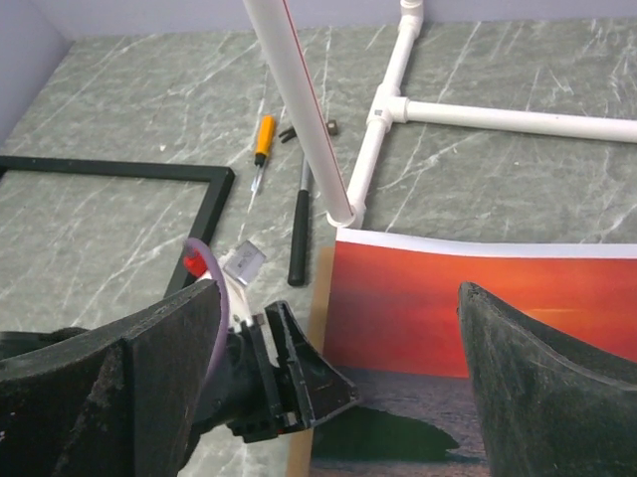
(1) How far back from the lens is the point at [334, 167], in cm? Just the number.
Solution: 40.1
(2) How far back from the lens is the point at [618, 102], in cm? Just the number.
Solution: 51.6
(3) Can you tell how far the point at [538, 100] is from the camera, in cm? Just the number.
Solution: 54.7
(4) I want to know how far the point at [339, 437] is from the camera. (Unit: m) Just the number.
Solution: 0.416
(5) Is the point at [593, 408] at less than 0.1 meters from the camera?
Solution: yes
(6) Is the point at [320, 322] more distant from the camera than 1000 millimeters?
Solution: no
